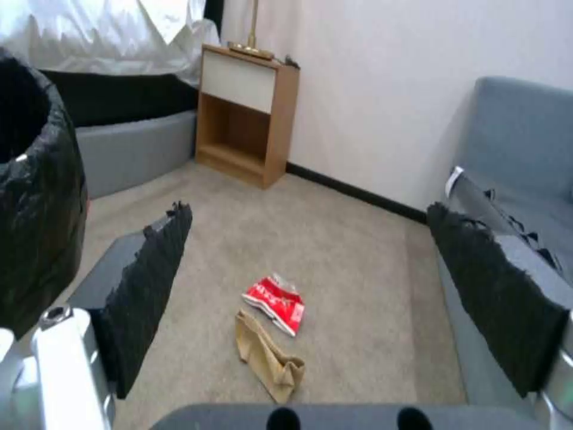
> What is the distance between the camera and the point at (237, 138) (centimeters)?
172.1 centimeters.
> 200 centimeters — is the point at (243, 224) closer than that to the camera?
yes
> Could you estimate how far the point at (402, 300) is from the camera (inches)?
It's 36.9 inches away.
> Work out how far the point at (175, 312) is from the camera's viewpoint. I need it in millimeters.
Depth: 702 millimeters.
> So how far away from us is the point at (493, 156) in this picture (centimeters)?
I'd say 119.7 centimeters.
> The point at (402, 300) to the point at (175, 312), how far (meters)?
About 0.682 meters.
